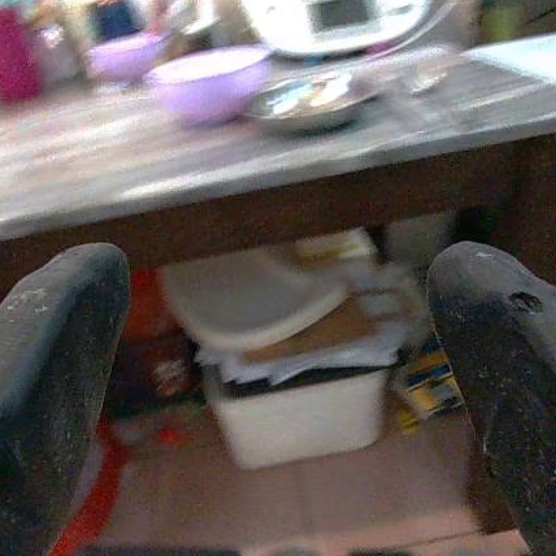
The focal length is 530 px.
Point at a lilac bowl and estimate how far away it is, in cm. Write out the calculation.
Position in the image: (208, 87)
Edge pixels: (158, 99), (270, 73)
Size in pixels = sqrt((270 - 158)**2 + (99 - 73)**2) = 115 px
Physical size ~ 13.1 cm
Distance = focal length * physical size / size in pixels = 530 * 13.1 / 115 = 60.4 cm
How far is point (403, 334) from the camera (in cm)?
90.1
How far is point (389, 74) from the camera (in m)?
0.663
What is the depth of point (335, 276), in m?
0.962
